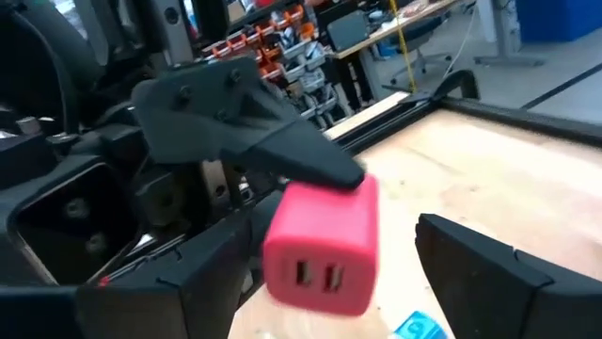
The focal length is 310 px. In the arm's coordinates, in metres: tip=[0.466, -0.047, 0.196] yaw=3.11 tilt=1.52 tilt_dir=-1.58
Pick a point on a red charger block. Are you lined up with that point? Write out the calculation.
Red charger block: pixel (321, 244)
Where the gripper would land if it went straight down: (331, 225)
Offset right in the image ≈ 0.001 m
Offset up in the image ≈ -0.031 m
Image right, in the arm's axes = (cos(yaw), sin(yaw)) = (cos(3.11), sin(3.11)) = (-1.000, 0.032)
Image up, in the arm's axes = (-sin(yaw), cos(yaw)) = (-0.032, -1.000)
Move = offset right × image right + offset up × image up = 0.001 × (-1.000, 0.032) + (-0.031) × (-0.032, -1.000) = (0.000, 0.031) m
Target = tip + move = (0.466, -0.047) + (0.000, 0.031) = (0.466, -0.016) m
Length of the move = √(0.000² + 0.031²) = 0.031 m
Lined up (within 0.02 m)? 0.031 ≥ 0.02, so no
